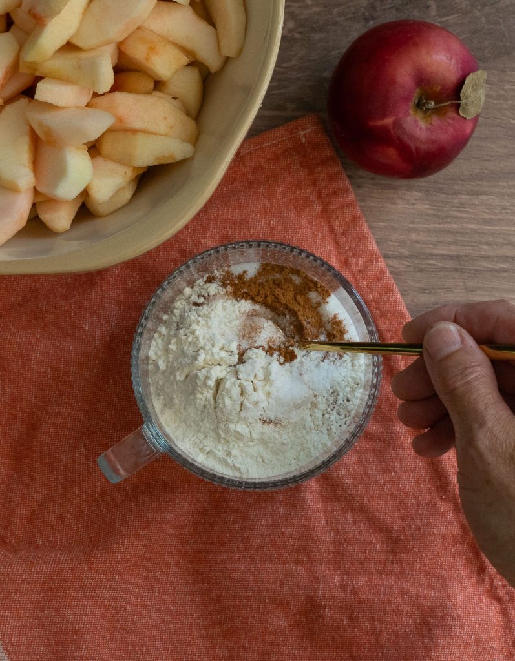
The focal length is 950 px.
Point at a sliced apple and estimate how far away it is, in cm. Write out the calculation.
Position in the image: (146, 114)
Edges: (92, 99), (196, 130)
Apparent size = sqrt((196 - 92)**2 + (130 - 99)**2) = 109 px
True size ~ 4.4 cm
Distance = focal length * true size / apparent size = 950 * 4.4 / 109 = 38.3 cm
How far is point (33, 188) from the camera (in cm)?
38.3
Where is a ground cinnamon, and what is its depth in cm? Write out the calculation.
Position in the image: (287, 304)
Edges: (227, 270), (342, 341)
Apparent size = sqrt((342 - 227)**2 + (341 - 270)**2) = 135 px
True size ~ 6.5 cm
Distance = focal length * true size / apparent size = 950 * 6.5 / 135 = 45.7 cm
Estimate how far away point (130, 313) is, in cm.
47.8
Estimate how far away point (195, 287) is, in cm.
46.2
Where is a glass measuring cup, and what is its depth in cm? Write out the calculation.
Position in the image: (153, 319)
Edges: (103, 471), (346, 281)
Apparent size = sqrt((346 - 103)**2 + (471 - 281)**2) = 308 px
True size ~ 14.9 cm
Distance = focal length * true size / apparent size = 950 * 14.9 / 308 = 46.0 cm
